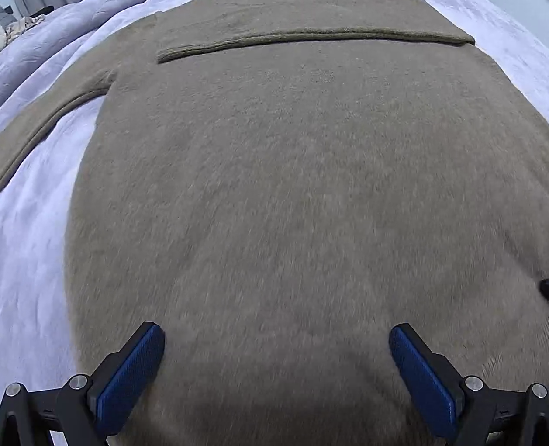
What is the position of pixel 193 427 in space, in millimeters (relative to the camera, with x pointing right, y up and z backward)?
(-32, -78, -79)

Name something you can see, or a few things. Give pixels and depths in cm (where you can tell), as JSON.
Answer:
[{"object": "lilac bedspread", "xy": [10, 299]}, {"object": "brown fuzzy sweater", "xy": [294, 190], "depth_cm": 12.4}]

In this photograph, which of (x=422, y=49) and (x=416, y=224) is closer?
(x=416, y=224)

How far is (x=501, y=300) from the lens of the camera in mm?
94

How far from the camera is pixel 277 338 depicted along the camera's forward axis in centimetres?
9.5

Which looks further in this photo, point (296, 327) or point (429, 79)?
point (429, 79)

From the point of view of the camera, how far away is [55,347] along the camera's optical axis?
92 millimetres

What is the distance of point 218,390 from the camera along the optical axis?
0.282ft

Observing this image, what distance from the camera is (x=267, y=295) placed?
103mm

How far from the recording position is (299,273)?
0.107m

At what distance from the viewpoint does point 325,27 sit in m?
0.212

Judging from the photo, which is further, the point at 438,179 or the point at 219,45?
the point at 219,45

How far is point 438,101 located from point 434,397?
0.623 ft

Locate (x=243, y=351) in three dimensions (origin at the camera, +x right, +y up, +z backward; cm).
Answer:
(-1.2, -4.8, -9.3)

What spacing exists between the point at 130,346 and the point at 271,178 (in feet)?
0.313

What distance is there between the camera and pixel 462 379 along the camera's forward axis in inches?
2.28

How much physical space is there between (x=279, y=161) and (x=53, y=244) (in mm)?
140

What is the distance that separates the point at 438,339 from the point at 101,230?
169 mm
